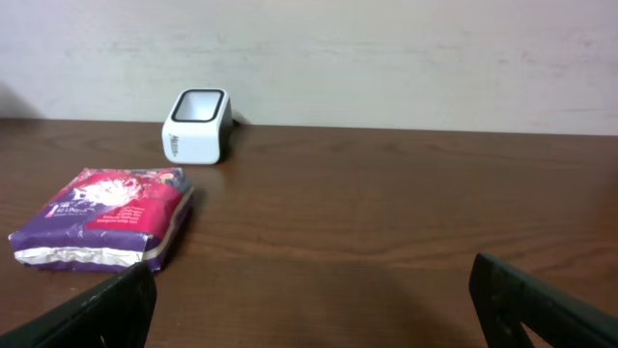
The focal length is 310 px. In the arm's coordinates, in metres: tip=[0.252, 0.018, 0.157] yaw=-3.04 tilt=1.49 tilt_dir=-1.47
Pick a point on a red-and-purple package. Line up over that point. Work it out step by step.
Red-and-purple package: at (103, 227)
Going straight down, the gripper lands: below the image
Gap right in the image ~ -0.187 m
Gap up in the image ~ 0.157 m
Image right, in the arm's axes = (cos(yaw), sin(yaw)) = (cos(-3.04), sin(-3.04)) = (-0.995, -0.101)
Image up, in the arm's axes = (-sin(yaw), cos(yaw)) = (0.101, -0.995)
Move = gap right * image right + gap up * image up = -0.187 * (-0.995, -0.101) + 0.157 * (0.101, -0.995) = (0.202, -0.137) m
New position = tip + move = (0.252, 0.018) + (0.202, -0.137) = (0.454, -0.119) m
Length of the move = sqrt(0.202**2 + (-0.137)**2) = 0.244 m
Already lined up (within 0.02 m)? 0.244 >= 0.02, so no
